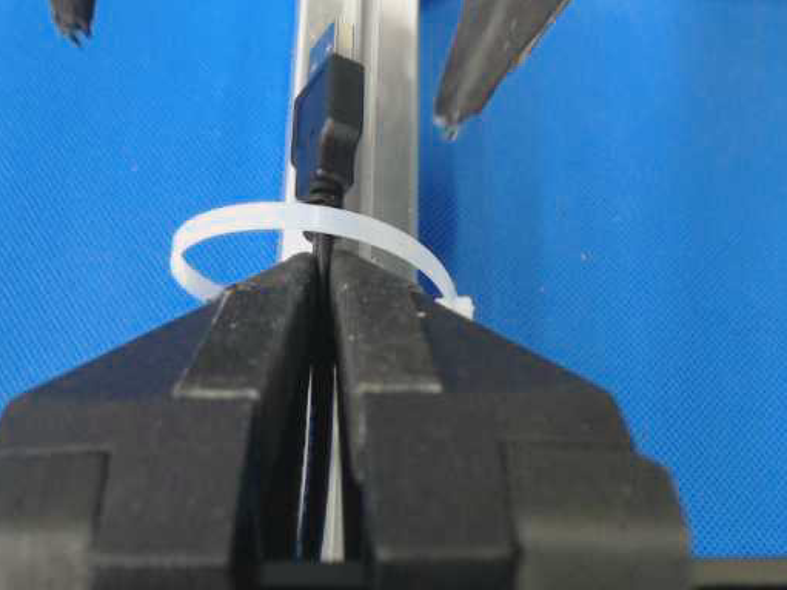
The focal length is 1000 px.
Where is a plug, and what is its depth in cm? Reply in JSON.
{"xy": [327, 120], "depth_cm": 14.6}
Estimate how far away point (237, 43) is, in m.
0.272
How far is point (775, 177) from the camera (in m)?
0.265
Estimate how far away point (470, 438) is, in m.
0.087
